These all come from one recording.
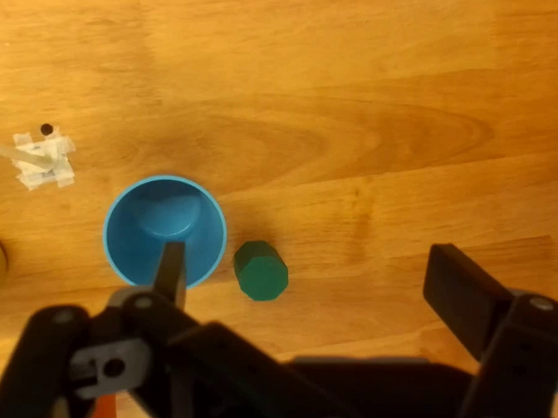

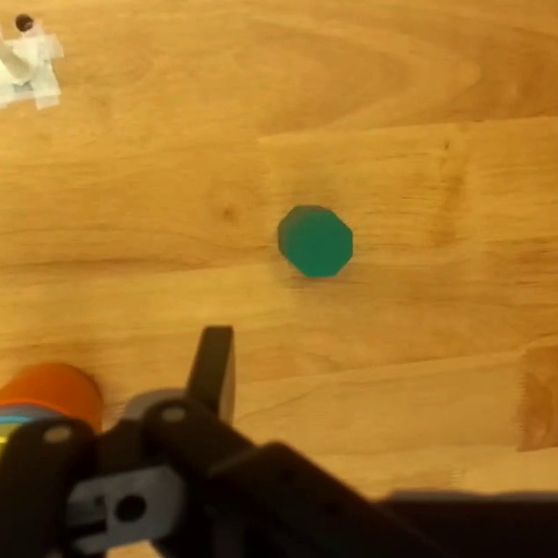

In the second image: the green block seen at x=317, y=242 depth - 361 millimetres
